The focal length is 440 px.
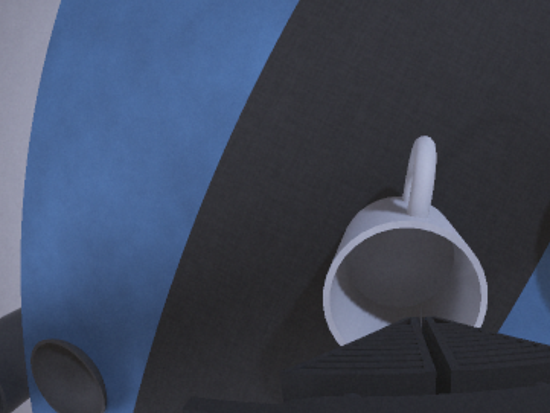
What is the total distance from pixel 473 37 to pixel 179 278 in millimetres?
248

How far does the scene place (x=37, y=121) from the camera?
315 millimetres

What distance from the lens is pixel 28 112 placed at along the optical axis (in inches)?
49.02

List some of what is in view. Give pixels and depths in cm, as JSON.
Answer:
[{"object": "mug", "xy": [402, 262], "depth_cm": 25.6}]

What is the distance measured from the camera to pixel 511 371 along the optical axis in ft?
0.23

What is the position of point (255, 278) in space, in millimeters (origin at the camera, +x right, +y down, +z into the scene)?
(-14, 46, 285)

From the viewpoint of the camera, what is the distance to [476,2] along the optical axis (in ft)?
0.74

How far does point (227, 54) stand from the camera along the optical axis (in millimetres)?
269

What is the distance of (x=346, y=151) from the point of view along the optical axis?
259 mm

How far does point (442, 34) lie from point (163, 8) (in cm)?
18.6

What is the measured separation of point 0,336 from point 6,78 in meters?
1.20

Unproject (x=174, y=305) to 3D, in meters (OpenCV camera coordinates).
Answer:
(-0.074, 0.069, 0.304)

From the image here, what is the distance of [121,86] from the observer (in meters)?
0.29

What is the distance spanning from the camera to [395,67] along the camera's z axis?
24.4 cm
